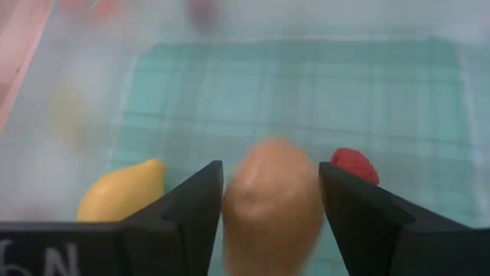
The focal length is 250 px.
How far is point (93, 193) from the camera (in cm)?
13.7
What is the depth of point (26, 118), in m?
0.216
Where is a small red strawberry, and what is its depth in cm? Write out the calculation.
Pixel: (347, 159)
Opposite edges: (335, 152), (377, 173)
Size in the image = sqrt((377 - 335)**2 + (173 - 152)**2) = 47 px
Physical size ~ 2.4 cm
Depth = focal length * physical size / size in the image = 250 * 2.4 / 47 = 12.8 cm
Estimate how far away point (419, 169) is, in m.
0.146
